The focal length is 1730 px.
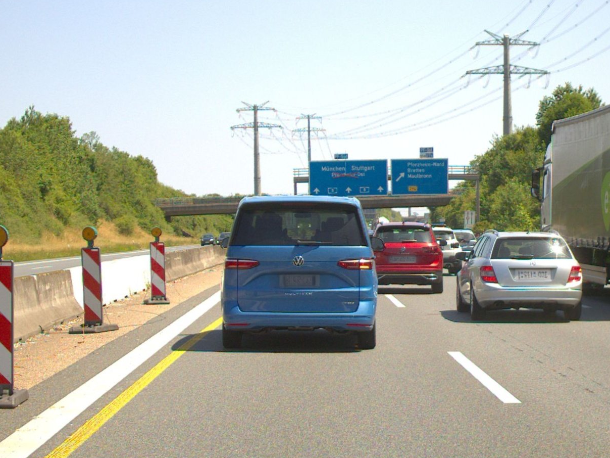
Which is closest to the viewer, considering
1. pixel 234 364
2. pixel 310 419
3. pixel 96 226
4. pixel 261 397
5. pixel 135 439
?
pixel 135 439

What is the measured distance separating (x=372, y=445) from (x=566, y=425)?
72.1 inches

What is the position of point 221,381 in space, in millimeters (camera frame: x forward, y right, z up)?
(16584, -793, -1454)

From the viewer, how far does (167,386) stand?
52.2 ft

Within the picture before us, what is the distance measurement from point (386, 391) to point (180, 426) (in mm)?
3199

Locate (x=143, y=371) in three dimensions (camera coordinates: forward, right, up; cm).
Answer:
(1768, -164, -144)

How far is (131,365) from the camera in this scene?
18.4m

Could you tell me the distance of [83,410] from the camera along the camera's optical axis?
14.0 m

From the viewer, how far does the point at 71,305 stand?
27.0m

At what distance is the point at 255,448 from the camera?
11777mm

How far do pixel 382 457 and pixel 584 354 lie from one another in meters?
9.30

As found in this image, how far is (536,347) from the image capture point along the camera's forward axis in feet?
69.5

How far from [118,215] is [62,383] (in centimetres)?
861

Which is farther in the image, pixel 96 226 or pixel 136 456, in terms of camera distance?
pixel 96 226

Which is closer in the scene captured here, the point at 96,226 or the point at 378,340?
the point at 378,340

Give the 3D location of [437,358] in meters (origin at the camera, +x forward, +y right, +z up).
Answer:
(19.52, 1.50, -1.45)

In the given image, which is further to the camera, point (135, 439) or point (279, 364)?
point (279, 364)

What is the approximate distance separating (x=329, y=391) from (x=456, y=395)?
117 cm

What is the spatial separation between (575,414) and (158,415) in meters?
3.32

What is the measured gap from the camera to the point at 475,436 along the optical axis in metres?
12.4

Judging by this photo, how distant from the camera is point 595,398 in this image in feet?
49.5

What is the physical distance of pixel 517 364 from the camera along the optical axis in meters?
18.7

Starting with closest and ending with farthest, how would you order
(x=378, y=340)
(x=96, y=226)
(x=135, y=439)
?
(x=135, y=439), (x=378, y=340), (x=96, y=226)
